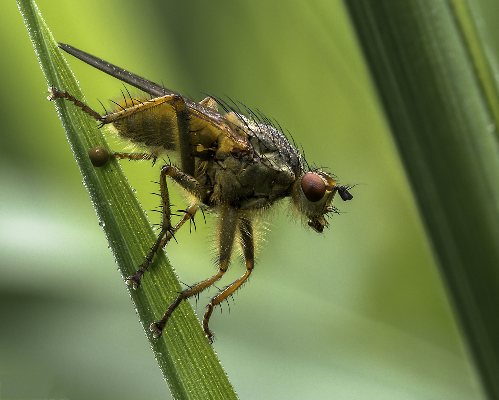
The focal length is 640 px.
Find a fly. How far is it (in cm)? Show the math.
Position in the image: (213, 170)
Opposite edges: (60, 43), (320, 230)
Span in pixels = √((320 − 60)² + (230 − 43)²) = 320 px
Physical span ≈ 1.1 cm
Distance from the camera = focal length × physical span ÷ span in pixels = 640 × 1.1 ÷ 320 = 2.2 cm
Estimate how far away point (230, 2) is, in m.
0.023
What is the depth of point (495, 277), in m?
0.014
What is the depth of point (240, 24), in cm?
2.3
